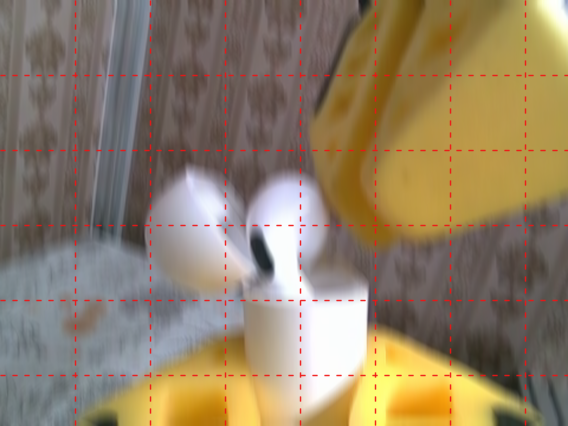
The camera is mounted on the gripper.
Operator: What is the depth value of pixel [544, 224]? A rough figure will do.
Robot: roughly 24 inches
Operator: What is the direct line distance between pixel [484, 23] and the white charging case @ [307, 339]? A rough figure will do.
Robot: roughly 2 inches
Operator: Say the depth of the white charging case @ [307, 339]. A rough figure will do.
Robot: roughly 3 inches
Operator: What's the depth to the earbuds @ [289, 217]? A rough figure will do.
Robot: roughly 3 inches
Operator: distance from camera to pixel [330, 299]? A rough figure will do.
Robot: roughly 3 inches
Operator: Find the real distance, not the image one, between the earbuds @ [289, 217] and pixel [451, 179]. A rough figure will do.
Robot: roughly 1 inch
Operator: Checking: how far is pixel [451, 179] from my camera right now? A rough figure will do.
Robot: roughly 3 inches
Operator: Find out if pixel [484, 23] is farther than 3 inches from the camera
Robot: no
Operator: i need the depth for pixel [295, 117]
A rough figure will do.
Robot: roughly 28 inches
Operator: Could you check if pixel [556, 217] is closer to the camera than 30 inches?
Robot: yes
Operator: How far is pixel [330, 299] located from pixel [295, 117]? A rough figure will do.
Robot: roughly 26 inches
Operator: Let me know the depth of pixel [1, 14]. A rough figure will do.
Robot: roughly 22 inches
